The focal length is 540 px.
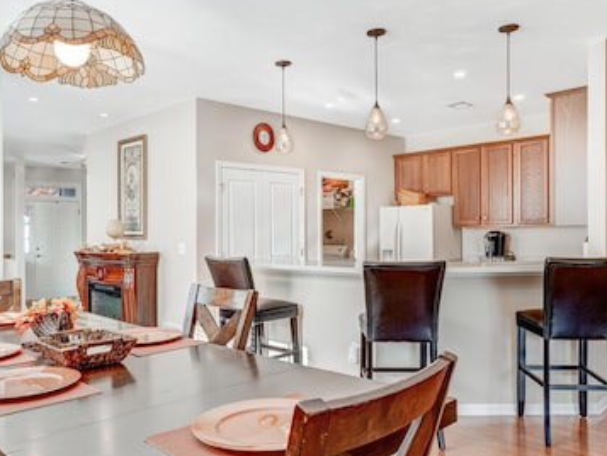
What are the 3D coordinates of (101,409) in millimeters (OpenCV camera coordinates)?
(-486, 434, 1256)

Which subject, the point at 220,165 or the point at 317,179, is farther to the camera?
the point at 317,179

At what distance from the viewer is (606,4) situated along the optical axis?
3160 mm

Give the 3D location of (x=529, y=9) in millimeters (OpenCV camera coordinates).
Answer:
(1299, -1257, 3212)

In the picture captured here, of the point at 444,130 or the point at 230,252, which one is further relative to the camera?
the point at 444,130

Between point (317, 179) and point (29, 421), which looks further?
point (317, 179)

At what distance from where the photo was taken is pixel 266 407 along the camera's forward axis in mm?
1240

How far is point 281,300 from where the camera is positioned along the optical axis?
3930 millimetres

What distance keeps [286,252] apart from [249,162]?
107 centimetres

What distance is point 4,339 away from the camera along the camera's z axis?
6.71 ft

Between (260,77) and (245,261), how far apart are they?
1700mm

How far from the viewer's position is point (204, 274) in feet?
16.2

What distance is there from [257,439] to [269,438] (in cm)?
2

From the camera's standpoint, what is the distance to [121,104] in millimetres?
5241

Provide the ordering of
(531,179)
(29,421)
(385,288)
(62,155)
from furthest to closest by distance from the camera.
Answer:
(62,155), (531,179), (385,288), (29,421)

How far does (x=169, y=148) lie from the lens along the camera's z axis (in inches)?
208

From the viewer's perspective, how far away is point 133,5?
3.02 metres

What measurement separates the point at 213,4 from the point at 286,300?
2.14 meters

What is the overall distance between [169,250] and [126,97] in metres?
1.50

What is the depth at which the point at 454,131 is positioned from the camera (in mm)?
6639

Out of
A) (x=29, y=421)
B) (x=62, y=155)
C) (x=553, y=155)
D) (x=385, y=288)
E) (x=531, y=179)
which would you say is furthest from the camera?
(x=62, y=155)

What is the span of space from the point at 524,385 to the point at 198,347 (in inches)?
93.4

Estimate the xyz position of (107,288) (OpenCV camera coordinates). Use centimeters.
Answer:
(-201, 62, 543)
